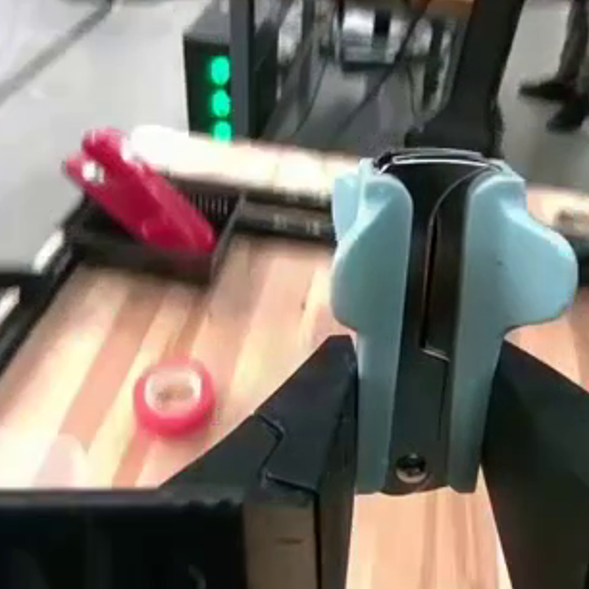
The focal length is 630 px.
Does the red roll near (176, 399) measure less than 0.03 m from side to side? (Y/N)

N

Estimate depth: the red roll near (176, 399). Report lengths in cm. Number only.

49.6

